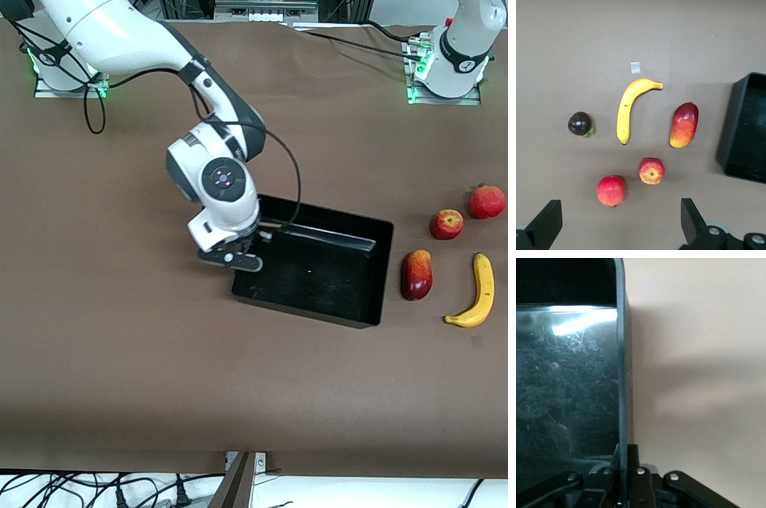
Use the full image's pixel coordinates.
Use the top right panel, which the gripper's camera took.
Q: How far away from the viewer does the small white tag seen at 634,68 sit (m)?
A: Its depth is about 0.539 meters.
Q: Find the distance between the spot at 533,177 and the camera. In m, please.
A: Somewhere near 0.579 meters.
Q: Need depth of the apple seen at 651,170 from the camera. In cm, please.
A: It's roughly 50.6 centimeters from the lens.
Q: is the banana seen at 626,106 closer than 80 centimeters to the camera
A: yes
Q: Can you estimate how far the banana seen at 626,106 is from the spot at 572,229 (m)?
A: I'd say 0.405 meters.
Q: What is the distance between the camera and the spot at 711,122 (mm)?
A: 551 millimeters, roughly.
